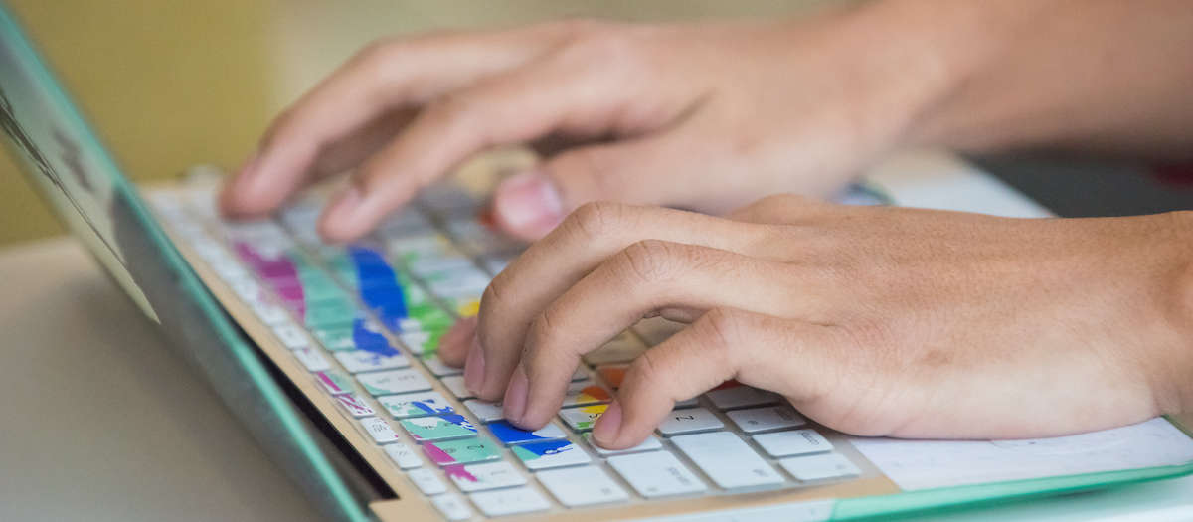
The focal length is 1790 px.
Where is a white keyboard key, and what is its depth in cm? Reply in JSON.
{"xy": [727, 460], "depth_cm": 43.4}
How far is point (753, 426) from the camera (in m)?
0.45
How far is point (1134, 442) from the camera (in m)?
0.45
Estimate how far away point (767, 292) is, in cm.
45.7
